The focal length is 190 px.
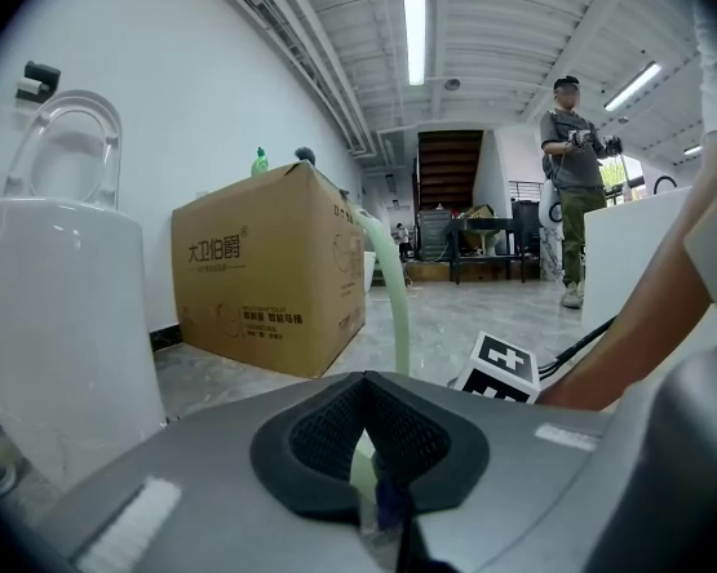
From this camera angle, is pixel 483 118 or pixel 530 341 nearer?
pixel 530 341

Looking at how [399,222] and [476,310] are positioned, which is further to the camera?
[399,222]

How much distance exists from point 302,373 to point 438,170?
4.442 m

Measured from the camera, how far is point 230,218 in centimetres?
57.5

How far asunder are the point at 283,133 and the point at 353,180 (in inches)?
88.15

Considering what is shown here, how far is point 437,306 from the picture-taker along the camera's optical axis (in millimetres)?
1356

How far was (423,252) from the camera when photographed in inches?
118.52

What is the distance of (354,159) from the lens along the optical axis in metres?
3.554

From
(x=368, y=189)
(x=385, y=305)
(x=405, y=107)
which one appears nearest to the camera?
(x=385, y=305)

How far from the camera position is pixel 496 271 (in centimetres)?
256.8

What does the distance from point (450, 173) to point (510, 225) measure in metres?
2.221

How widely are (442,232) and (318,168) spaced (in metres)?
2.041

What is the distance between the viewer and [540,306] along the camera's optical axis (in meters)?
1.063

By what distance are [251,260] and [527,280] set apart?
322.4cm

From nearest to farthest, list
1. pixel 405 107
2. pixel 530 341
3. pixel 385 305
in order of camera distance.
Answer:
pixel 530 341 → pixel 385 305 → pixel 405 107

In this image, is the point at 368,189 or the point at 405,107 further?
the point at 368,189

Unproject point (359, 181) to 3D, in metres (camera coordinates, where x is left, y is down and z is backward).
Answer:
(-0.015, -2.304, -3.949)

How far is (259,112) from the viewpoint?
113.8cm

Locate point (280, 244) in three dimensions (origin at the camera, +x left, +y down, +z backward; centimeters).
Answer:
(22.5, -12.0, -54.1)

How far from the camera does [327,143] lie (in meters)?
2.354

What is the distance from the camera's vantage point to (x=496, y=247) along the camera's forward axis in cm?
280.3

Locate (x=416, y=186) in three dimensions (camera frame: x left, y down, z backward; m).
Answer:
(-1.339, -2.325, -4.105)

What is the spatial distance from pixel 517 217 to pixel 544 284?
1313 millimetres
